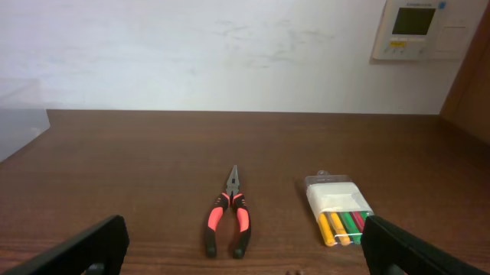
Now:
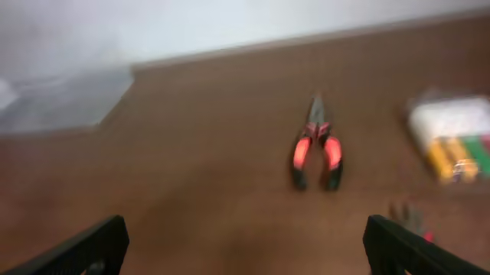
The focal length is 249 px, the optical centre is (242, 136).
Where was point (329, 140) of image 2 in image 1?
[240, 208]
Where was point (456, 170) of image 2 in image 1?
[336, 240]
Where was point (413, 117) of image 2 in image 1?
[308, 192]
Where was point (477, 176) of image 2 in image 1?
[349, 245]
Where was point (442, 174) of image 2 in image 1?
[326, 243]
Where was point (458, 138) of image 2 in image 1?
[337, 213]
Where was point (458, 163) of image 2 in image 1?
[337, 234]
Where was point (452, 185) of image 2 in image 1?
[333, 252]
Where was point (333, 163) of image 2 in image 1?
[241, 231]
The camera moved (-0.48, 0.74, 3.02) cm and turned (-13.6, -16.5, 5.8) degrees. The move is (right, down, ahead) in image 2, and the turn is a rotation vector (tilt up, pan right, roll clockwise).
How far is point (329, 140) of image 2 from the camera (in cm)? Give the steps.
Match in image 1: (240, 208)
Lens distortion: small
Corrected for the turn = (240, 208) rotated by (13.6, 16.5, -5.8) degrees = (317, 145)
Parallax in x = 317 - 329 = -12 px
Pixels from centre = 317 - 242 = 75 px
Depth = (focal length * move right - pixels from centre * move ahead) / parallax = (249 * (-0.48) - 75 * 3.02) / (-12) = (-119.52 - 226.5) / (-12) = -346.02 / (-12) = 28.8 cm
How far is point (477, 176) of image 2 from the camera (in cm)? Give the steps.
Match in image 1: (349, 245)
Lens distortion: small
Corrected for the turn = (349, 245) rotated by (13.6, 16.5, -5.8) degrees = (446, 177)
Parallax in x = 446 - 477 = -31 px
Pixels from centre = 446 - 242 = 204 px
Depth = (focal length * move right - pixels from centre * move ahead) / parallax = (249 * (-0.48) - 204 * 3.02) / (-31) = (-119.52 - 616.08) / (-31) = -735.6 / (-31) = 23.7 cm
